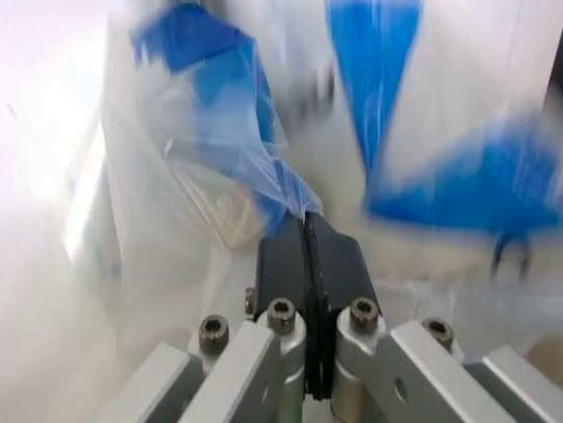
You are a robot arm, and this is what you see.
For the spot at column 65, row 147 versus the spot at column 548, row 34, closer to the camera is the spot at column 65, row 147.
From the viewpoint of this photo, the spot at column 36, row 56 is 199 mm away.
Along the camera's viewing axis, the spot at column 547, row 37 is 482 mm out.
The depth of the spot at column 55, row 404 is 299 mm.
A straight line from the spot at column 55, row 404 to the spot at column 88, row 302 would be 91 mm long.
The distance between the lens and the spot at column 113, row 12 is 212 mm.
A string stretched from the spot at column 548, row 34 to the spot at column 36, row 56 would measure 599 mm.
